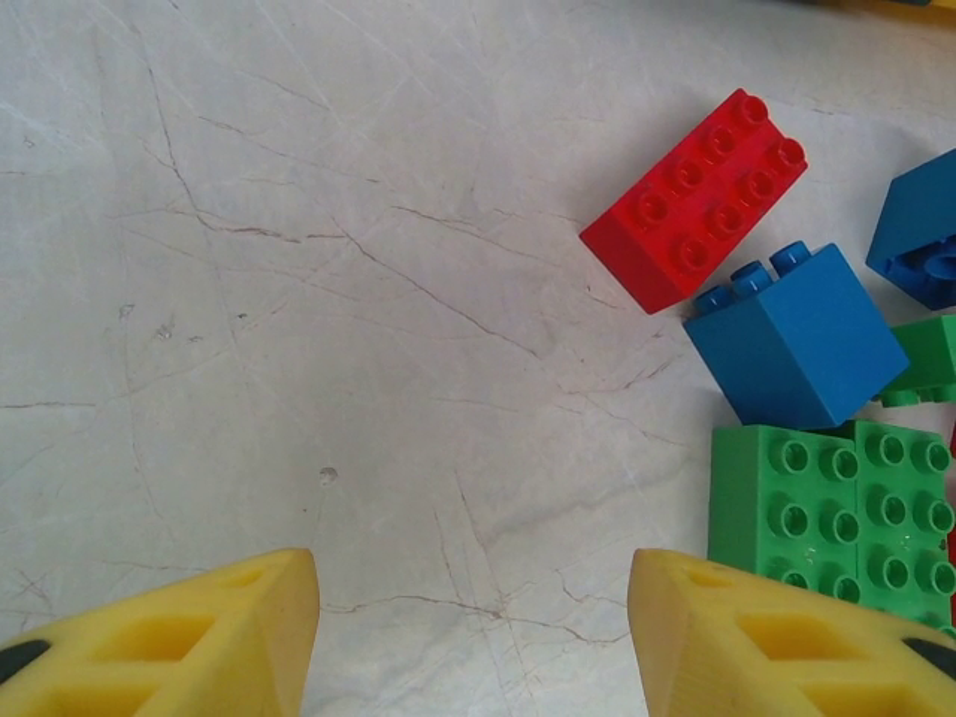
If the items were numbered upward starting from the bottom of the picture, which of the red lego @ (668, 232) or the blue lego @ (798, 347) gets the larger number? the red lego
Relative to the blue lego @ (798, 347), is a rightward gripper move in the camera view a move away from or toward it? toward
